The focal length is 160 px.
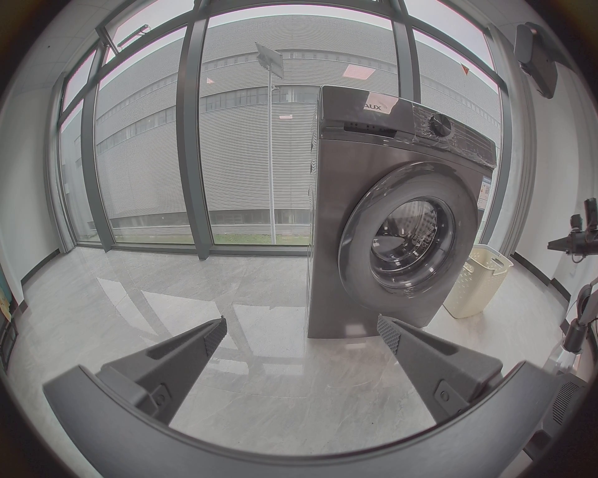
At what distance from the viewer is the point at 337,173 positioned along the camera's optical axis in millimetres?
333

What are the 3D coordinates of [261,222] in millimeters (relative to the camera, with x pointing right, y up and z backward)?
(-276, 121, -1197)

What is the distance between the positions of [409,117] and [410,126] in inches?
0.86

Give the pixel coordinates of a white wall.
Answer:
(28, 186)

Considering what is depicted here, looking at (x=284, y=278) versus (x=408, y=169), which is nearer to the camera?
(x=408, y=169)

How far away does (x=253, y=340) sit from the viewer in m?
0.605

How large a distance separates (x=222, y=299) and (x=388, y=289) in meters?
0.799

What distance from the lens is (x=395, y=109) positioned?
0.257 metres

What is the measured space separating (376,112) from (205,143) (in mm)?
1125

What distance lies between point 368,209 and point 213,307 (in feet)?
2.751

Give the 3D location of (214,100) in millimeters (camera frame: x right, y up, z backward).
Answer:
(-569, 931, -803)

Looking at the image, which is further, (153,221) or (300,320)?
(153,221)

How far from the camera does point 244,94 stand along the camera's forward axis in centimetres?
79.6

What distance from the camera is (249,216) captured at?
1.175 metres

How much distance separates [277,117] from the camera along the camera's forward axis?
87.4 centimetres

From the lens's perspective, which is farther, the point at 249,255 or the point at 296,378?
the point at 249,255

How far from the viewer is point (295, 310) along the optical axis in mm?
762

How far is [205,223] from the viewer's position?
1139 mm
